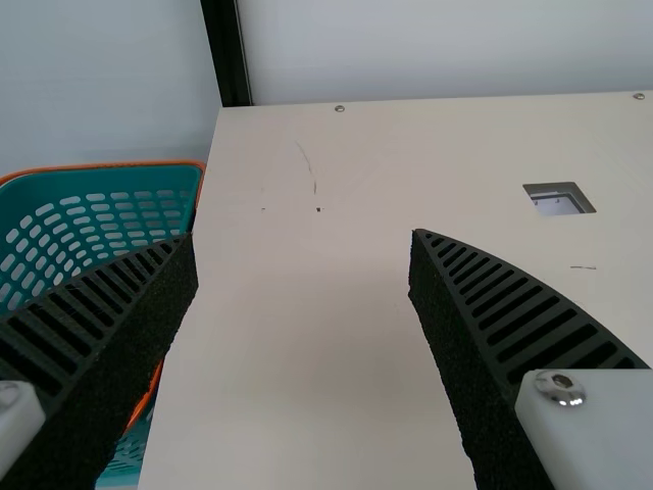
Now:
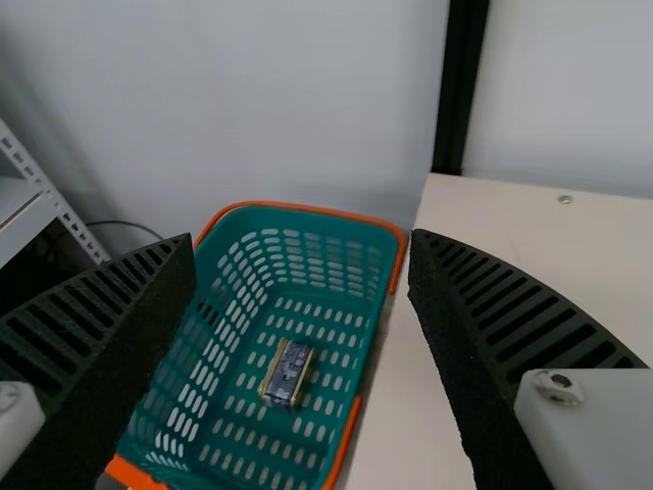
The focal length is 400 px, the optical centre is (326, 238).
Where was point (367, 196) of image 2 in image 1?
[176, 153]
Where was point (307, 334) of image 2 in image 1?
hidden
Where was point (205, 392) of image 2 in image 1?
hidden
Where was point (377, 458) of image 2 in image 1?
[192, 339]
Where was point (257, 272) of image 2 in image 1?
[67, 249]
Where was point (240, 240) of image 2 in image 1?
[34, 213]
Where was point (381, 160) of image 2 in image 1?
[177, 110]
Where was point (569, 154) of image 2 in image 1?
[338, 74]
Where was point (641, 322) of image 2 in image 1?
[403, 180]
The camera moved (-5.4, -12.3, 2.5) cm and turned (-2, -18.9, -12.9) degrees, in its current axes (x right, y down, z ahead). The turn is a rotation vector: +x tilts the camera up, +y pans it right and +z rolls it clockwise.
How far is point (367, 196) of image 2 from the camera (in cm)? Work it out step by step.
Match in image 1: (176, 153)
Lens distortion: small
Without the rotation = (176, 153) rotated by (2, 18.9, 12.9) degrees = (335, 128)
Parallax in y = 128 - 196 = -68 px
Pixels from centre = 128 - 238 = -110 px
Depth = (focal length · move down - pixels from centre · move ahead) / parallax = (400 · (-12.3) - (-110) · 2.5) / (-68) = (-4920 - (-275)) / (-68) = -4645 / (-68) = 68.3 cm
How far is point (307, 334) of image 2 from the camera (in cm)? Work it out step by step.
Match in image 1: hidden, so can't triangulate
Depth by eye ≈ 65.2 cm
